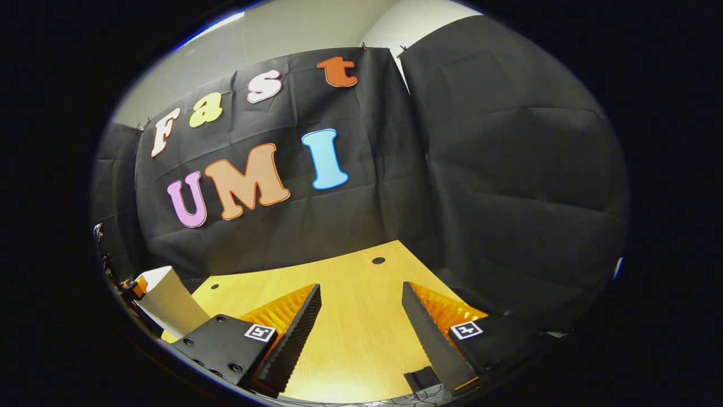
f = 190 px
Measured from the camera, pixel (366,276) is 650 mm away.
The z-distance from the camera to pixel (437,209) is 935 mm.
Seen from the camera, of pixel (432,246) and pixel (268,290) the further one is pixel (432,246).
